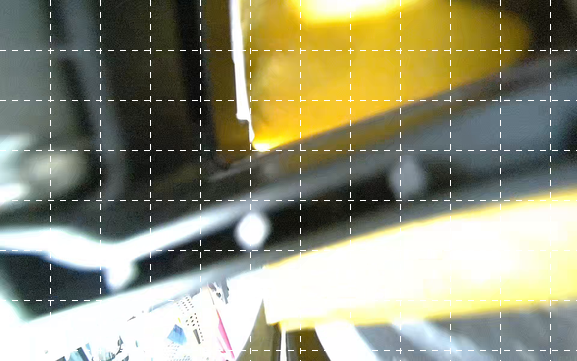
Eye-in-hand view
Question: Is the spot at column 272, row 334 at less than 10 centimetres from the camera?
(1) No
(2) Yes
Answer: 2

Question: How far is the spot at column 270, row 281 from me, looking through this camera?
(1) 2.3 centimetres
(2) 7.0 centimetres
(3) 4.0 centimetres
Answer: 2

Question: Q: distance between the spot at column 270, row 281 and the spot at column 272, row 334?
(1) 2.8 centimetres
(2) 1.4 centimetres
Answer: 2

